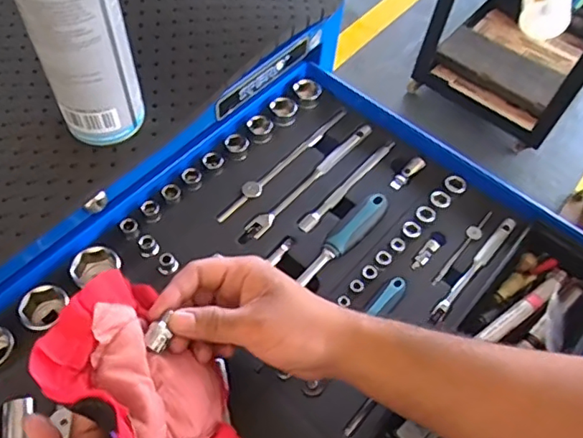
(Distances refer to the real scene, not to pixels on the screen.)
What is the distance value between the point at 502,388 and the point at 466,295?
14.4 cm

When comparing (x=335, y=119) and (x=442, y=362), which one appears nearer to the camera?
(x=442, y=362)

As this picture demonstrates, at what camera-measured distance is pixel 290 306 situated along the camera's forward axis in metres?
0.384

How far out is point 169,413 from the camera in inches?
14.03

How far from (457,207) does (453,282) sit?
0.261 ft

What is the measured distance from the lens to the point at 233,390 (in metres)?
0.439

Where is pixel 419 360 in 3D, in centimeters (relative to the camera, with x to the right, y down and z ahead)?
(8.5, 9.4, 37.6)

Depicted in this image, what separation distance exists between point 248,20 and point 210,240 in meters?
0.213

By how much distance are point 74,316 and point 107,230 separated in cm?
17.8

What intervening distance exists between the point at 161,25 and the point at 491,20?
5.811ft

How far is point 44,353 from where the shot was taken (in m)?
0.325

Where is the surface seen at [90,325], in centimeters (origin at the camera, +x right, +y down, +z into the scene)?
(-12.3, 6.5, 33.8)

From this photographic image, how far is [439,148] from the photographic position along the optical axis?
572mm

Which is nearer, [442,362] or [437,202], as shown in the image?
[442,362]

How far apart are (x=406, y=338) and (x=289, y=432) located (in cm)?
12.0

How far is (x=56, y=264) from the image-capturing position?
0.477 metres

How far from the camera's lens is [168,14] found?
1.757 feet

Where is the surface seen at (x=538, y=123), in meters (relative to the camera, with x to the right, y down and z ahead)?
(0.745, -0.289, 1.719)

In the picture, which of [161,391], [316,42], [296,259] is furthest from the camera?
[316,42]

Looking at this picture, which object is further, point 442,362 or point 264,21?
point 264,21

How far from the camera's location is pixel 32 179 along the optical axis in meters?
0.443

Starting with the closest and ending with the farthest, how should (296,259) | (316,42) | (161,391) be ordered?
(161,391), (296,259), (316,42)

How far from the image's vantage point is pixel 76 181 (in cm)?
44.4
